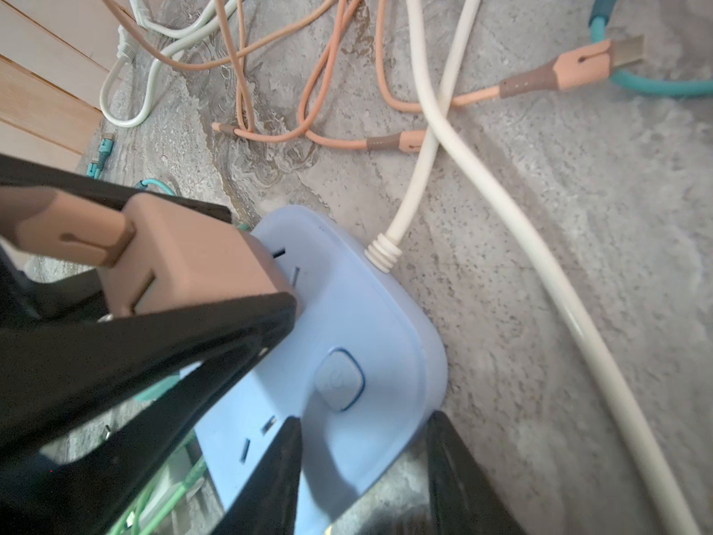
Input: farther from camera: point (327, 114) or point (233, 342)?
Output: point (327, 114)
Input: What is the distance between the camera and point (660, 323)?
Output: 83 millimetres
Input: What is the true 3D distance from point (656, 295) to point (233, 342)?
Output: 116 millimetres
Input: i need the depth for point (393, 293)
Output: 97 millimetres
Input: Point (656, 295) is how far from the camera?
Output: 85 millimetres
